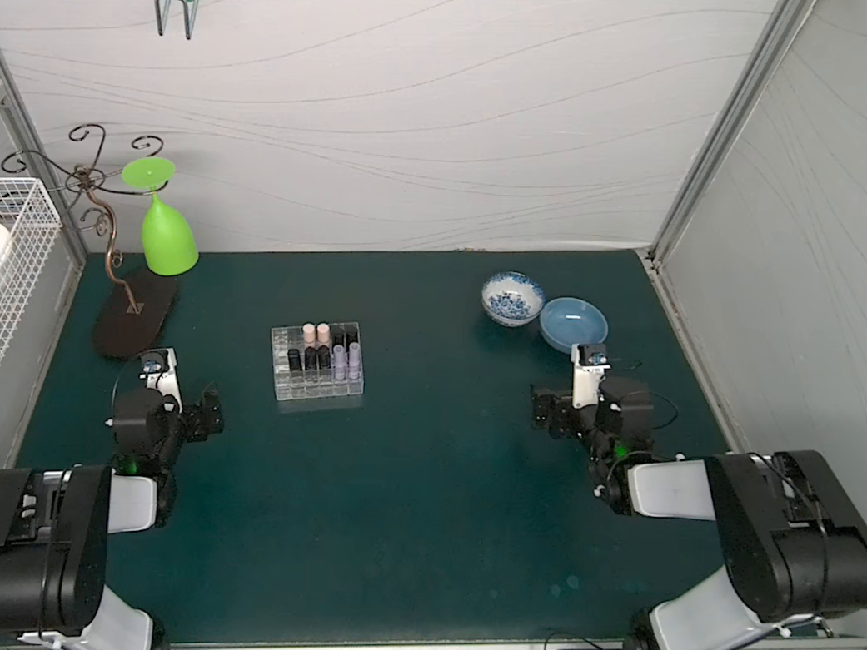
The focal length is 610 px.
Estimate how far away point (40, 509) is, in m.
0.521
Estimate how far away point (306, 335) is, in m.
0.988
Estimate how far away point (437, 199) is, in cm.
119.9
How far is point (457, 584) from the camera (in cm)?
83.2
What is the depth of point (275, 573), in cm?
84.3
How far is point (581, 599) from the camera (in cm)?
82.6
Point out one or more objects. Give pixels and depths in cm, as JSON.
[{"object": "green plastic goblet", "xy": [170, 250], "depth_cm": 94.1}, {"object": "blue floral bowl", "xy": [510, 298], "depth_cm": 114.4}, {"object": "copper wire stand black base", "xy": [126, 326], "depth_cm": 110.4}]
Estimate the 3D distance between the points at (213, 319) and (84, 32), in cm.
51.4
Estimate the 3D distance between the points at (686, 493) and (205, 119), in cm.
89.1
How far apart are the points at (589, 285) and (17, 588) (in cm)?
106.5
